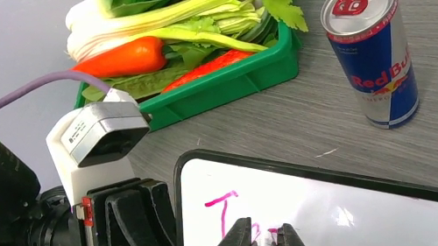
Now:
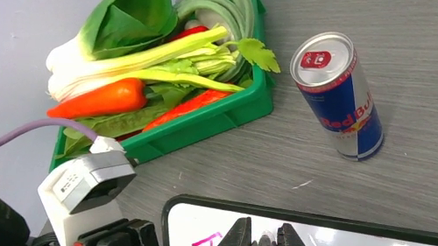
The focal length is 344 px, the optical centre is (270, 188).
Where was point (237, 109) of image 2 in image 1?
[260, 71]
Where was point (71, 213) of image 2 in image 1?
[79, 165]
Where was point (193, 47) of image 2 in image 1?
[215, 3]
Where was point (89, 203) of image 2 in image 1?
[100, 158]
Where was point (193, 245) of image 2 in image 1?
[206, 205]
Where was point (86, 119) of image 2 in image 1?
[104, 80]
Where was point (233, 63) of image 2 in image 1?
[257, 21]
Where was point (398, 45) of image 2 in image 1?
out of view
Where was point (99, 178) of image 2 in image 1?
[108, 127]
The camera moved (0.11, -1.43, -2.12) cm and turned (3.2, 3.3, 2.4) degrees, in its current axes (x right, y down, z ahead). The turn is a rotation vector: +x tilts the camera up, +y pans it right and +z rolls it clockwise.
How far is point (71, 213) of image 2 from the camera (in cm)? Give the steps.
Same point in image 1: (79, 165)
Lens distortion: small
Corrected for the turn = (79, 165) rotated by (-3.2, -3.3, -2.4) degrees = (52, 192)
Disparity in y = 192 - 213 = -21 px
Pixels from centre = 192 - 188 = 4 px
Depth = (focal length * move down - pixels from centre * move ahead) / disparity = (344 * (-1.43) - 4 * (-2.12)) / (-21) = (-491.92 - (-8.48)) / (-21) = -483.44 / (-21) = 23.0 cm
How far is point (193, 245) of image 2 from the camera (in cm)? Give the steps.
Same point in image 1: (206, 205)
Lens distortion: small
Corrected for the turn = (206, 205) rotated by (-3.2, -3.3, -2.4) degrees = (186, 228)
Disparity in y = 228 - 245 = -17 px
Pixels from centre = 228 - 188 = 40 px
Depth = (focal length * move down - pixels from centre * move ahead) / disparity = (344 * (-1.43) - 40 * (-2.12)) / (-17) = (-491.92 - (-84.8)) / (-17) = -407.12 / (-17) = 23.9 cm
